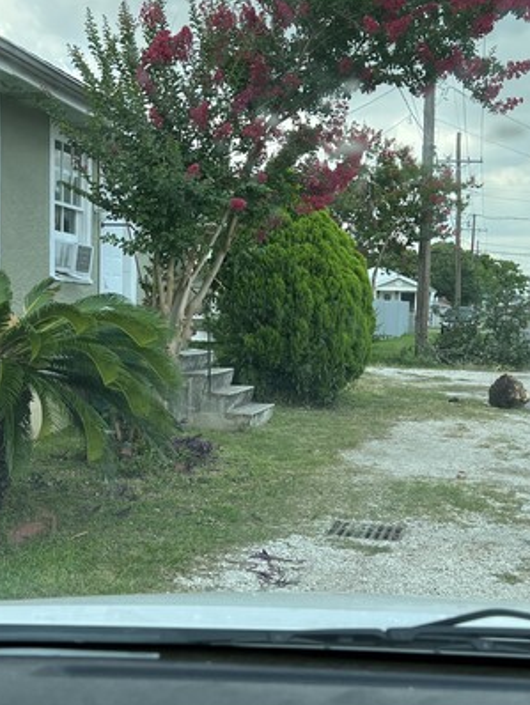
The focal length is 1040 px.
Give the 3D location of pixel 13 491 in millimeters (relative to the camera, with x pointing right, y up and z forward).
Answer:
(-1855, -1025, 7597)

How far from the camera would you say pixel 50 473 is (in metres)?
8.62

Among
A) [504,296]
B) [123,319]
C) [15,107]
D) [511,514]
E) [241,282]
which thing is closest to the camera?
[123,319]

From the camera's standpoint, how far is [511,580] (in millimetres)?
6195

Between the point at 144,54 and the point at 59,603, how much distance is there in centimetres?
803

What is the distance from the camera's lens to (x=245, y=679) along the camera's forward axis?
1.70m

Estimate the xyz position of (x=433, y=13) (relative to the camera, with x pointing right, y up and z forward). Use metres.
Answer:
(1.57, 3.18, 9.77)

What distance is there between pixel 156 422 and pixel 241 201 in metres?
3.39

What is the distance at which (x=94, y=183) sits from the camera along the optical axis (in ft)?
32.9

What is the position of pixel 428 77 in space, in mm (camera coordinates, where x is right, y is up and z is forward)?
(1593, 2699, 10228)

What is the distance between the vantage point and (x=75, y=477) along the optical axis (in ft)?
28.1

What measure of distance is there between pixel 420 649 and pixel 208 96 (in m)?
8.35

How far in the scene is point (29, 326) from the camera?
6260 millimetres

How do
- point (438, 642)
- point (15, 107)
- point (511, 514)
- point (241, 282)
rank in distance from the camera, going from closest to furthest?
point (438, 642) → point (511, 514) → point (15, 107) → point (241, 282)

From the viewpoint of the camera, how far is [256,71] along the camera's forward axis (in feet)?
31.7

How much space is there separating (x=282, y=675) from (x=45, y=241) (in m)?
9.50

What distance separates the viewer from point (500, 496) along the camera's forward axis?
8762 millimetres

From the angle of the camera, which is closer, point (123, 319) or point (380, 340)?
point (123, 319)

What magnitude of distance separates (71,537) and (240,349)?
7.59 metres

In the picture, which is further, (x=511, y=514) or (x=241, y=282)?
(x=241, y=282)

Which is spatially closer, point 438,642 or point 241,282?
point 438,642

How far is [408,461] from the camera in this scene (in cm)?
1047

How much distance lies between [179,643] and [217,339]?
12615 mm
